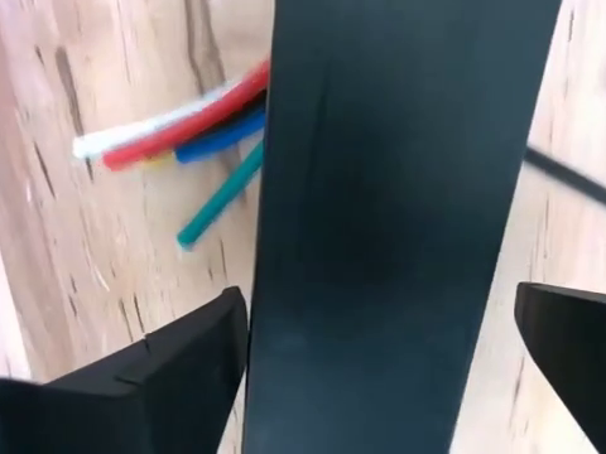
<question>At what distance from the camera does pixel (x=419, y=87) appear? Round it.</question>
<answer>3 in</answer>
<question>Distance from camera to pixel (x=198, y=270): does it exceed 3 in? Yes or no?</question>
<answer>yes</answer>
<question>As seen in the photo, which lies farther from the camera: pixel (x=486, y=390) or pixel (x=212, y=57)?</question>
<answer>pixel (x=486, y=390)</answer>
